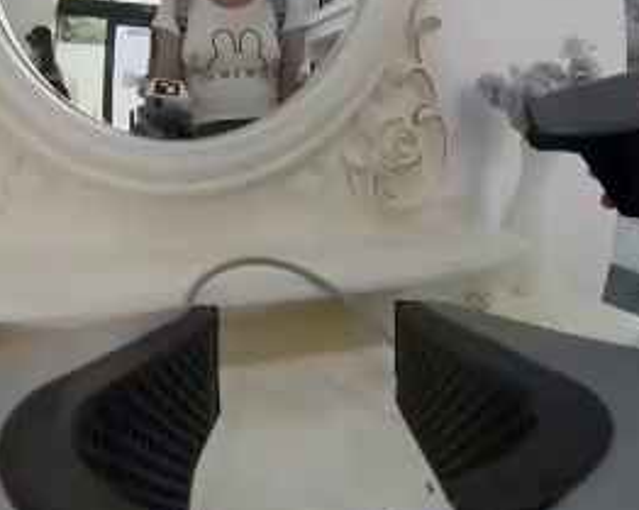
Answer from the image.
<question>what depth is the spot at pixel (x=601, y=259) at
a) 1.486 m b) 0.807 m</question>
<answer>b) 0.807 m</answer>
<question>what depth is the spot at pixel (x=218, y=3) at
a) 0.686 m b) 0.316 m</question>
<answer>b) 0.316 m</answer>
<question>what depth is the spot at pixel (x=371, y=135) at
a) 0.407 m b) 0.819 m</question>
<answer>a) 0.407 m</answer>
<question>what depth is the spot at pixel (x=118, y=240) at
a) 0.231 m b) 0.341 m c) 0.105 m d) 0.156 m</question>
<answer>b) 0.341 m</answer>
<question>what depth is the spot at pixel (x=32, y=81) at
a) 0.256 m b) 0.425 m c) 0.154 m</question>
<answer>a) 0.256 m</answer>
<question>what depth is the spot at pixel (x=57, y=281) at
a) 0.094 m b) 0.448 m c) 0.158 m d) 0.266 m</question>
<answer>d) 0.266 m</answer>
